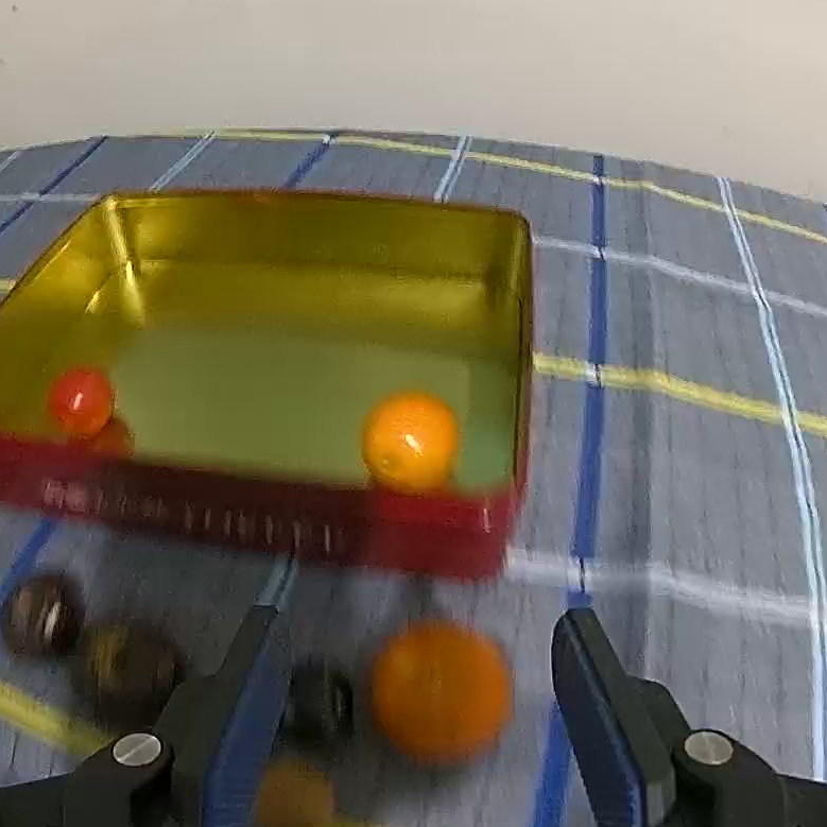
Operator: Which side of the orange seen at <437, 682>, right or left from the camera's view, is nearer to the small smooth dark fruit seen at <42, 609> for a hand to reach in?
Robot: Left.
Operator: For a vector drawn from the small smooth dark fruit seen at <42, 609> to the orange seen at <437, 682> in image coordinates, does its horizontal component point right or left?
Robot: Right.
